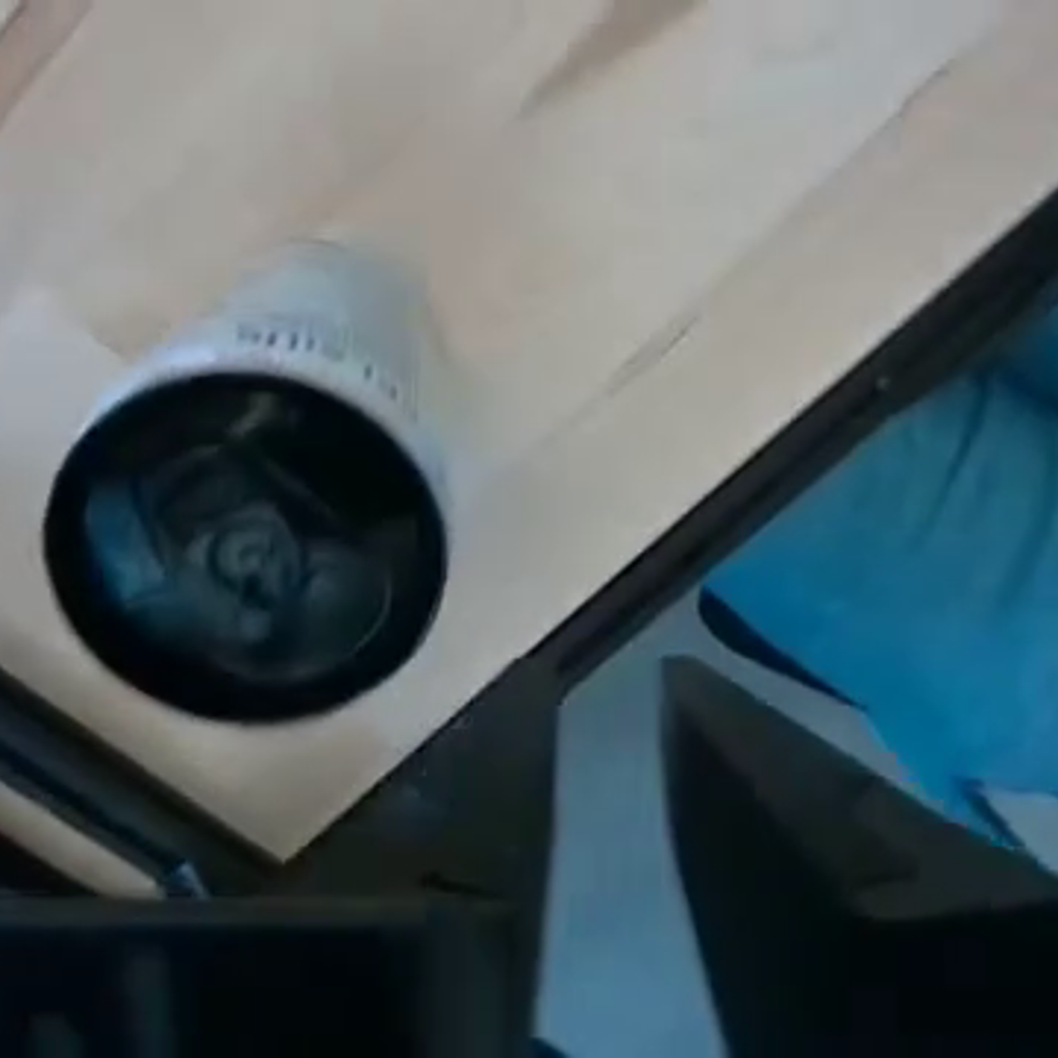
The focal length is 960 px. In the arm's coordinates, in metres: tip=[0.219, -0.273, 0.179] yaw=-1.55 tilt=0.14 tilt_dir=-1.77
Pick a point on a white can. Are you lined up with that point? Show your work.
White can: pixel (242, 518)
Going straight down, the gripper lands at: (475, 369)
Error right in the image: about -0.045 m
Error up in the image: about 0.013 m, after correcting for the viewing angle (in raw pixels, the point is below the landing spot)
Image right, in the arm's axes = (cos(yaw), sin(yaw)) = (cos(-1.55), sin(-1.55)) = (0.021, -1.000)
Image up, in the arm's axes = (-sin(yaw), cos(yaw)) = (1.000, 0.021)
Move = error right * image right + error up * image up = -0.045 * (0.021, -1.000) + 0.013 * (1.000, 0.021) = (0.012, 0.045) m
Target = tip + move = (0.219, -0.273) + (0.012, 0.045) = (0.231, -0.228) m
Distance to move = sqrt(0.012^2 + 0.045^2) = 0.047 m
Lined up (within 0.02 m)? 0.047 >= 0.02, so no
